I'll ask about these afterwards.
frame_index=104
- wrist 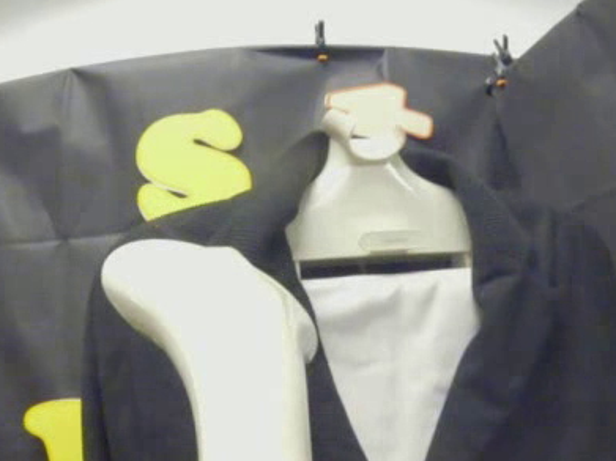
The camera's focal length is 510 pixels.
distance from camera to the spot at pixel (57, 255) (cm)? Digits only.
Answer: 33.6
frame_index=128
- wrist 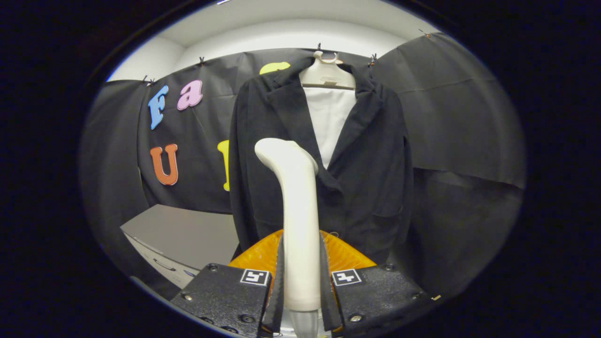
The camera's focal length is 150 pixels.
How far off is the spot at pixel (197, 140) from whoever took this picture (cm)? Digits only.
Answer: 29.3
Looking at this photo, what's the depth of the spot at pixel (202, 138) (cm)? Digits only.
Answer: 29.3
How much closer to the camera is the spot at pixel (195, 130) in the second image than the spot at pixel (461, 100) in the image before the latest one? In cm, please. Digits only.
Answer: 16.2
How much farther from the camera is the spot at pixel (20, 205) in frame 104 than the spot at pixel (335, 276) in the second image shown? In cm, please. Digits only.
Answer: 29.0
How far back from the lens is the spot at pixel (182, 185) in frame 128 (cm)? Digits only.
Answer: 31.4
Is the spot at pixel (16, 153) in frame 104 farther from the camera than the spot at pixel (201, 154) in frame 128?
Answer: yep
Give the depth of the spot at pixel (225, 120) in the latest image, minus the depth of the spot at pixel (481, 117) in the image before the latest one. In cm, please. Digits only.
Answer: -15.0
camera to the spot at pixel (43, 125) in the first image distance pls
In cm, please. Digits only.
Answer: 39.6
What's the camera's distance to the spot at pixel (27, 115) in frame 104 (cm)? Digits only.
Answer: 40.2
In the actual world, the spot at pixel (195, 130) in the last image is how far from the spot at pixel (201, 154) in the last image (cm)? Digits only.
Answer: 7.5
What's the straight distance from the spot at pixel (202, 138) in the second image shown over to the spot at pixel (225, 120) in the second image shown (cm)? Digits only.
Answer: 8.0
